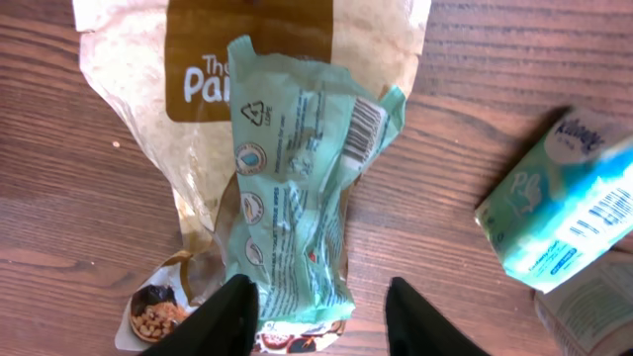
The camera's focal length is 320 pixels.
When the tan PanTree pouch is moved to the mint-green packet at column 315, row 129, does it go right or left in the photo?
Right
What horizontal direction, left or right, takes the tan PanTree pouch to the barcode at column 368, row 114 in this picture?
Right
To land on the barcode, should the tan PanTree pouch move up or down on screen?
Down
